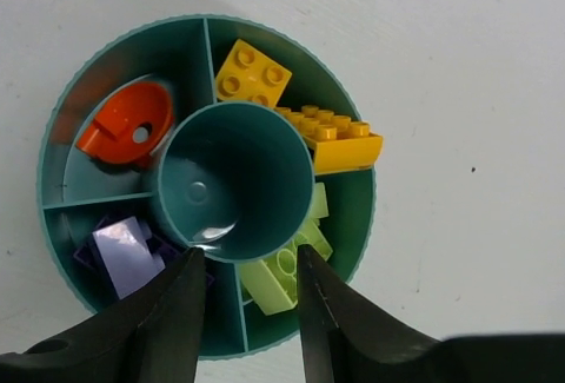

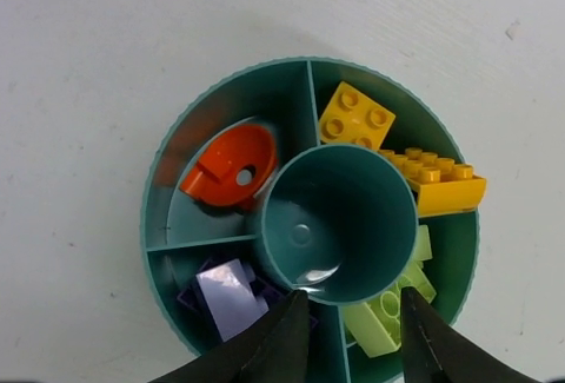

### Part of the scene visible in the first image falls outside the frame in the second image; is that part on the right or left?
right

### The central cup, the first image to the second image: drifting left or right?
right

